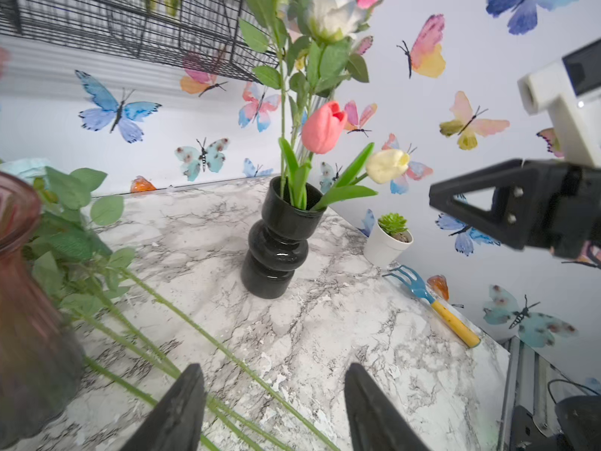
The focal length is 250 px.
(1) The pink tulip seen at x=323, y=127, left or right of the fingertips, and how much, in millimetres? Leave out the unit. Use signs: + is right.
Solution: +46
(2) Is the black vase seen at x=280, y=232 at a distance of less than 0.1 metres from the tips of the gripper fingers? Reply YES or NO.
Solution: NO.
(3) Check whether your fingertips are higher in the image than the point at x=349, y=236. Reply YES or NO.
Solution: NO.
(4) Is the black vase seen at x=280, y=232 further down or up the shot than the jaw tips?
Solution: Up.
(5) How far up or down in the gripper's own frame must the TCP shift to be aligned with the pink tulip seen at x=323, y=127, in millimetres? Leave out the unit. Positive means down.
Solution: -63
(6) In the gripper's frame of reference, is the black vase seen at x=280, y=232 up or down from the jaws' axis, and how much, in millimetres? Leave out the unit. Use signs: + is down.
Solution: +79
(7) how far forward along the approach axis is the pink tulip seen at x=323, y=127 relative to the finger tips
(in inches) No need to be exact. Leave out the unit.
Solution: 7
